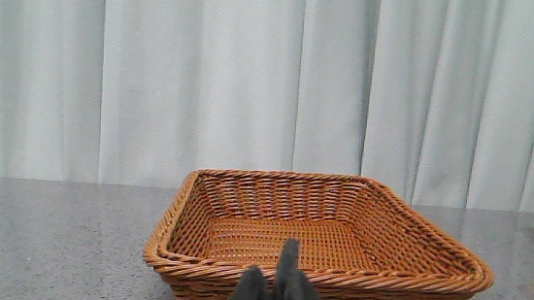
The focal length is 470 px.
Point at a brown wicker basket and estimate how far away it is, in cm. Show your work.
Pixel: (390, 275)
Endpoints: (145, 249), (483, 262)
Size in pixels = sqrt((483 - 145)^2 + (262 - 249)^2) = 338 px
Physical size ≈ 24.1 cm
Distance = focal length * physical size / size in pixels = 470 * 24.1 / 338 = 33.5 cm
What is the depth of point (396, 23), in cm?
73.7
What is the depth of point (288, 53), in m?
0.746
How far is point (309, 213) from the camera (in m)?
0.620
